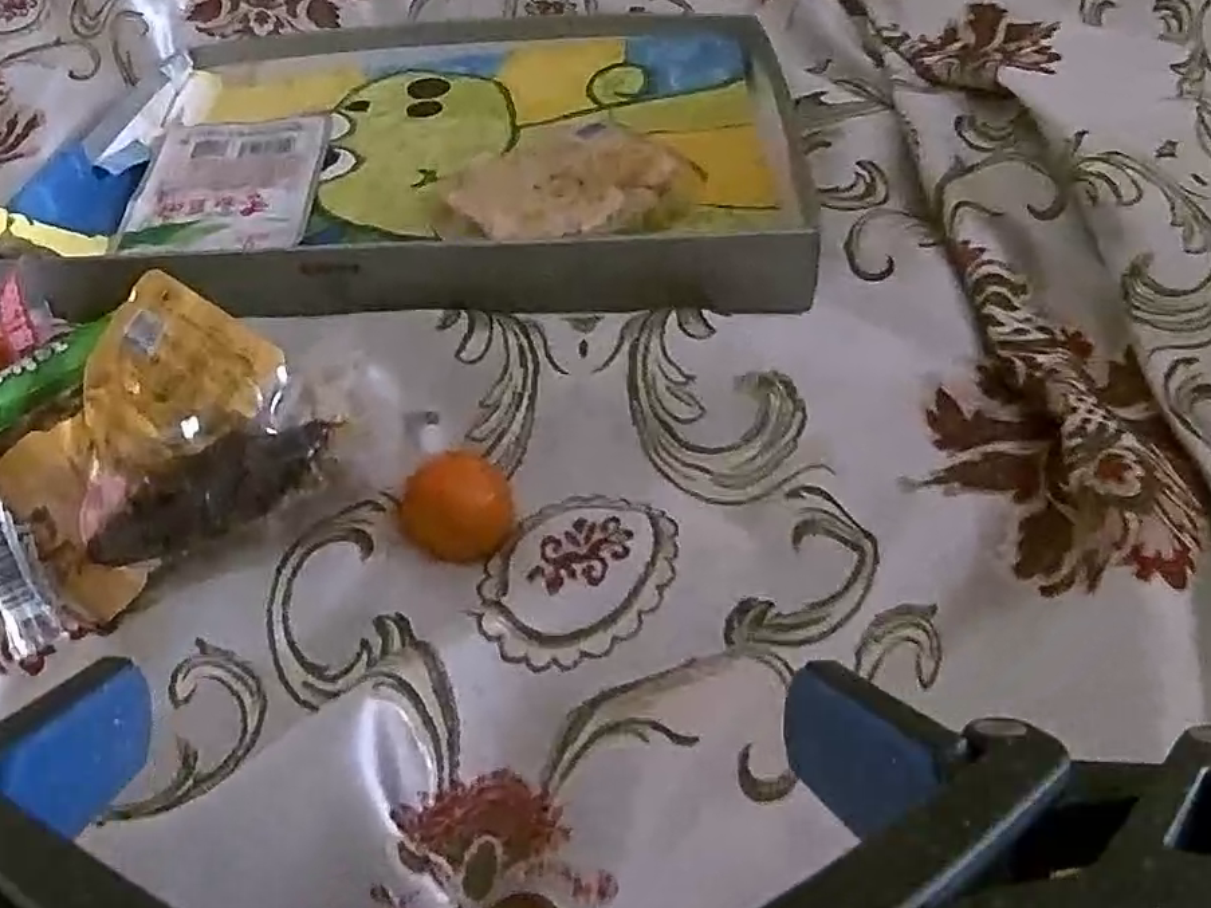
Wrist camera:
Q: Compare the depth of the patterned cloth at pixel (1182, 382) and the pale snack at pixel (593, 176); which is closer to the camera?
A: The patterned cloth.
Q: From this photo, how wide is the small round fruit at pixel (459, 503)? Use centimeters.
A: Approximately 3.5 centimeters.
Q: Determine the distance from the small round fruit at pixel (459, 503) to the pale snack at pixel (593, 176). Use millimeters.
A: Approximately 185 millimeters.
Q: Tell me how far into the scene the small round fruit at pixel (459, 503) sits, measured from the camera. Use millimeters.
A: Approximately 299 millimeters.
